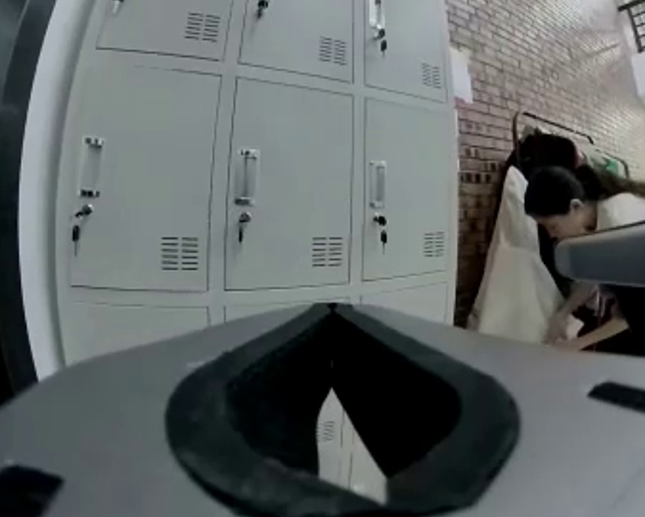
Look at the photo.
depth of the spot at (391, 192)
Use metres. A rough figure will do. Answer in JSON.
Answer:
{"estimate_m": 0.64}
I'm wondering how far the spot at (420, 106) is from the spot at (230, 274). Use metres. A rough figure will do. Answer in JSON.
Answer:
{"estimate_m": 0.59}
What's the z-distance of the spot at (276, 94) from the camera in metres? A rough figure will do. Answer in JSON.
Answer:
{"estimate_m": 0.50}
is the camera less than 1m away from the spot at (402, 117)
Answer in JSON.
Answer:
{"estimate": true}
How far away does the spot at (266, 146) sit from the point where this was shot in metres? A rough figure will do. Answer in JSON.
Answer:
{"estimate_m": 0.52}
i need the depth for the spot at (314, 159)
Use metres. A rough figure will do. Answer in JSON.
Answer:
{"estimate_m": 0.56}
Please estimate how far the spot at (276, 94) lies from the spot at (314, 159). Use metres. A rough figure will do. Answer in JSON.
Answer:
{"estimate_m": 0.16}
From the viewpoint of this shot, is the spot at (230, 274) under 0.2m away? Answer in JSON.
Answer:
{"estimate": false}
